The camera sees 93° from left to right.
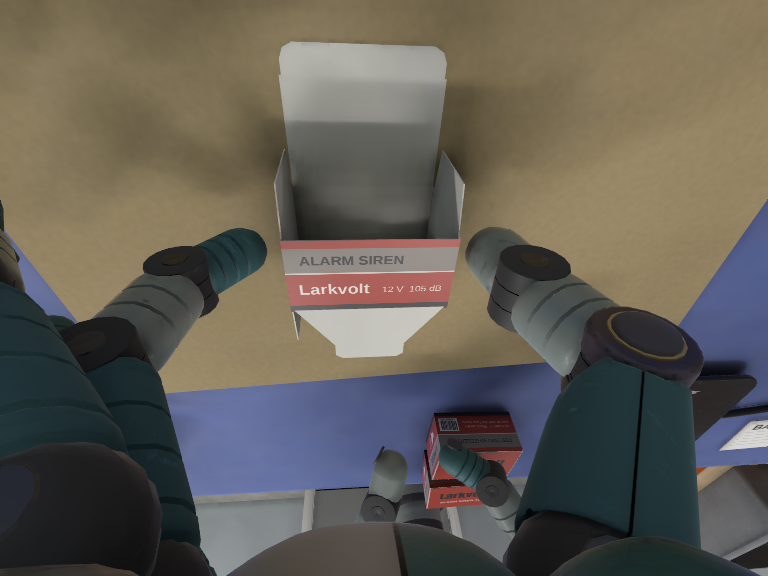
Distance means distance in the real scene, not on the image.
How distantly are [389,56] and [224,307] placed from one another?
203 millimetres

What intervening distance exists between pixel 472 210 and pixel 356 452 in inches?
13.67

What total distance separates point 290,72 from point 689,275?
0.33 metres

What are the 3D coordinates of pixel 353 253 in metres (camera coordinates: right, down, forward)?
(-0.015, -0.017, 0.181)

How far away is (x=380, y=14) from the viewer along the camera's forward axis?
0.561 ft

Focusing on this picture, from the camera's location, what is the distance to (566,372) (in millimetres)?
142

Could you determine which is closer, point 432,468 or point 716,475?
point 432,468

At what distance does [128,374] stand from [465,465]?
261 mm

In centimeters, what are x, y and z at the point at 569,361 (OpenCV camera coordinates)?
(6.9, 2.7, 13.7)

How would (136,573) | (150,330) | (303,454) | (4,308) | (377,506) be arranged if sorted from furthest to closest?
(303,454)
(377,506)
(150,330)
(4,308)
(136,573)

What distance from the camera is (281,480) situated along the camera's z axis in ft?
1.61

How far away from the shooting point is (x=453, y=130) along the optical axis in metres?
0.21

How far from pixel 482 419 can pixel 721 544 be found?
1395 mm

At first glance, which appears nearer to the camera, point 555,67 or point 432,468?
point 555,67

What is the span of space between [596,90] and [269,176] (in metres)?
0.19

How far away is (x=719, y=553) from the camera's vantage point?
46.16 inches

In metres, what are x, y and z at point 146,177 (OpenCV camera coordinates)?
(-0.136, -0.063, 0.210)

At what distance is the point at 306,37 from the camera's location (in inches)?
6.86

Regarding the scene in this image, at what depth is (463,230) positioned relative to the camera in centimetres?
25.1

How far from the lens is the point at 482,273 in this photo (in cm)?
18.4

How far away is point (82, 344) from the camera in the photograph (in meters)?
0.12

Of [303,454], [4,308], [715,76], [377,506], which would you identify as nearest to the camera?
[4,308]

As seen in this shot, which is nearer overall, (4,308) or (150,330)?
(4,308)
